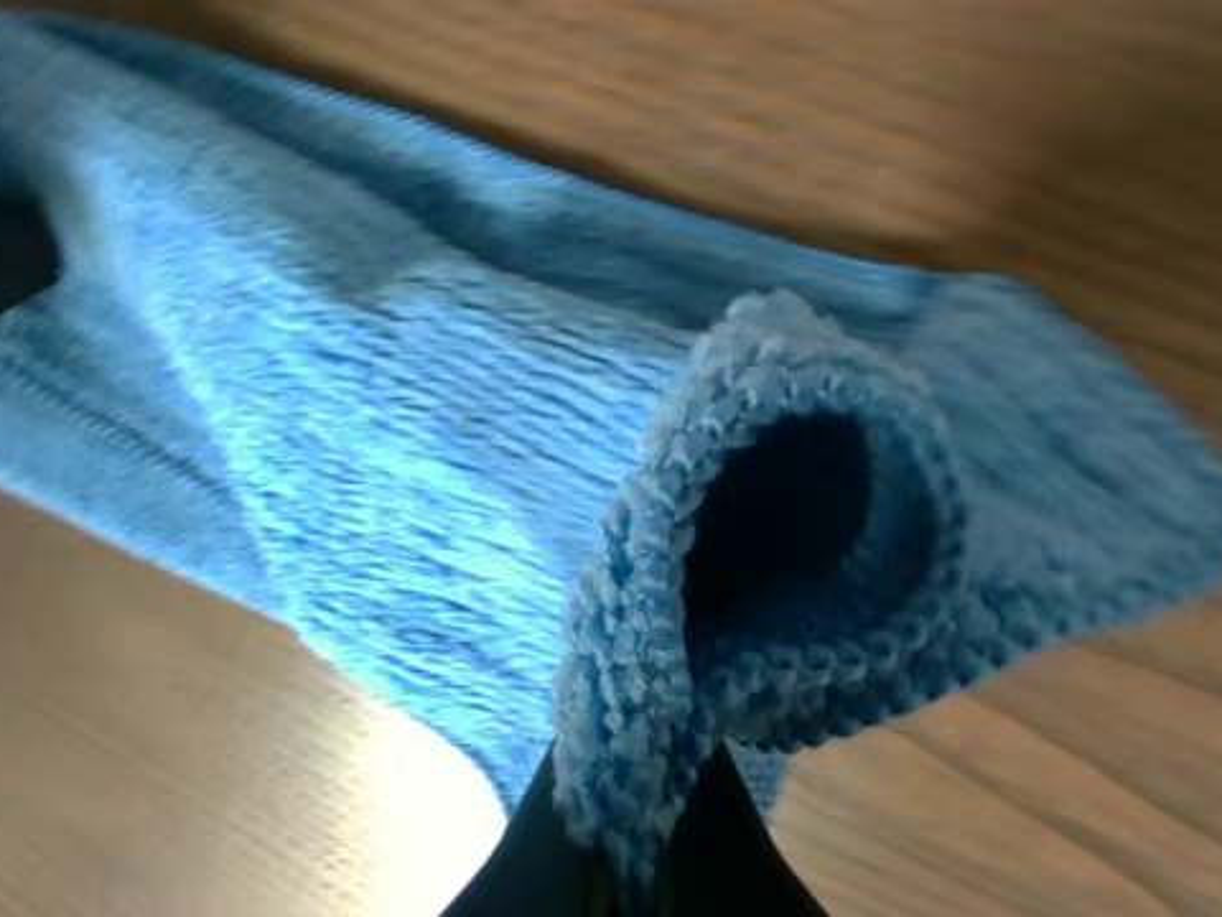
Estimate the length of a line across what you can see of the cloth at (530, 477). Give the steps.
Physical span: about 12.0 cm
Endpoints: (455, 743), (612, 191)
Apparent span = sqrt((612 - 455)^2 + (743 - 191)^2) = 574 px
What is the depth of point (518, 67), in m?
0.160
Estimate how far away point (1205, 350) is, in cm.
13.7
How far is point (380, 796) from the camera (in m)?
0.195
